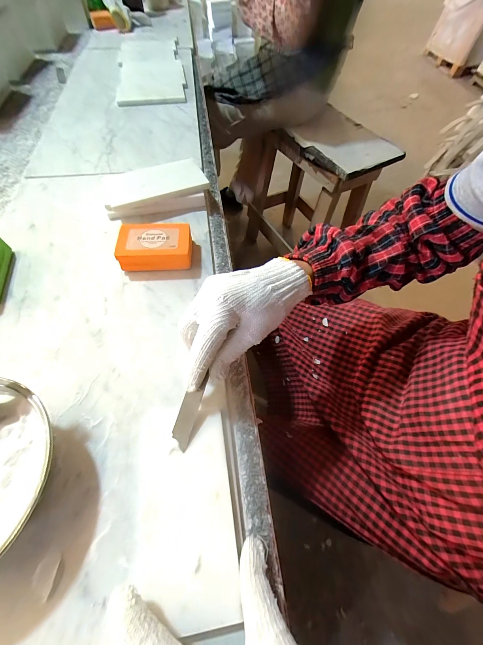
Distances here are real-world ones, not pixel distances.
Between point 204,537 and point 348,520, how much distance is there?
224mm

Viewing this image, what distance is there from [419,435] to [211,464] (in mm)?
250

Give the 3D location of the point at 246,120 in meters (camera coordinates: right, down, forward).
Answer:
(0.017, -0.741, 0.958)

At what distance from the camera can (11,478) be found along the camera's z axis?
0.654 feet

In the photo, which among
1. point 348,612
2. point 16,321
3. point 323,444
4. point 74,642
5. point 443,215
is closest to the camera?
point 74,642

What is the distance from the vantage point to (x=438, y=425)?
0.29 metres

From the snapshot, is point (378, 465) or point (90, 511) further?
point (378, 465)

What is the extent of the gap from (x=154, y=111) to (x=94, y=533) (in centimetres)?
77.0

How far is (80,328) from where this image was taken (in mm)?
308

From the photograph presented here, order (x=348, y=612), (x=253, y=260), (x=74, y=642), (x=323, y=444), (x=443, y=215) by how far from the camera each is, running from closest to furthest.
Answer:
(x=74, y=642) → (x=443, y=215) → (x=323, y=444) → (x=348, y=612) → (x=253, y=260)

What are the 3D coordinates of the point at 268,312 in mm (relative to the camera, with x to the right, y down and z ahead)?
(25, -9, 237)

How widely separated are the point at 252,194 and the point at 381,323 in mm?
1264

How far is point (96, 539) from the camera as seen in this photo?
214mm

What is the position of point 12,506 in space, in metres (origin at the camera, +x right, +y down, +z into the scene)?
(-0.166, 0.133, 0.189)

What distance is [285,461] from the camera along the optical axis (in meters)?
0.39

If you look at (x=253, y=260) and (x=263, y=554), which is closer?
(x=263, y=554)

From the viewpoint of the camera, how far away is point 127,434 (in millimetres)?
251

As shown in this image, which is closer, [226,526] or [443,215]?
[226,526]

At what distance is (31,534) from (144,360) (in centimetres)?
16.3

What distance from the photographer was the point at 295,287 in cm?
24.8

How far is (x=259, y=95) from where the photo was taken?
0.89 metres

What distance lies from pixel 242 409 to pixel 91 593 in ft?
0.59

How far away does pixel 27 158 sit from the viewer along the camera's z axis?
0.50 m
